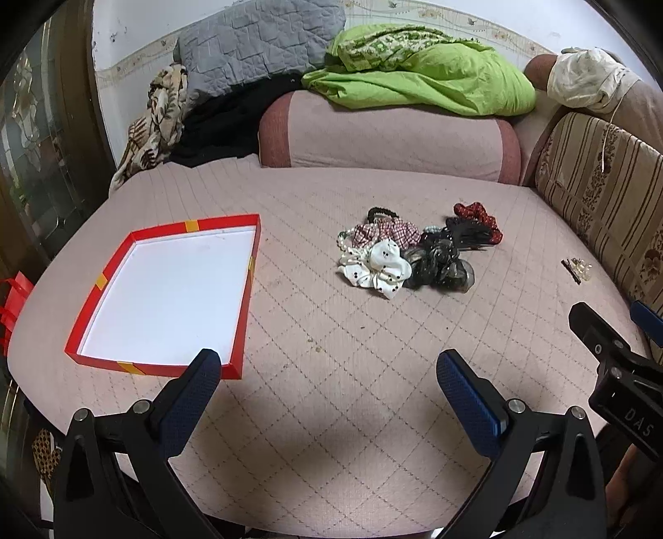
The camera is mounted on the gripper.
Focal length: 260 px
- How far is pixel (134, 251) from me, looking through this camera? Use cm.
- Pixel (134, 251) sits about 36.2 cm away.
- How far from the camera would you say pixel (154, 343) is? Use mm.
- I'd say 238 mm.
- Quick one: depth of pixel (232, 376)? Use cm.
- Around 21.8 cm.
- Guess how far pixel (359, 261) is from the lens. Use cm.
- Its depth is about 31.6 cm.
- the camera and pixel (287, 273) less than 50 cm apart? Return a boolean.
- true
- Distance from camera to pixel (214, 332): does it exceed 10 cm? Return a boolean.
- true
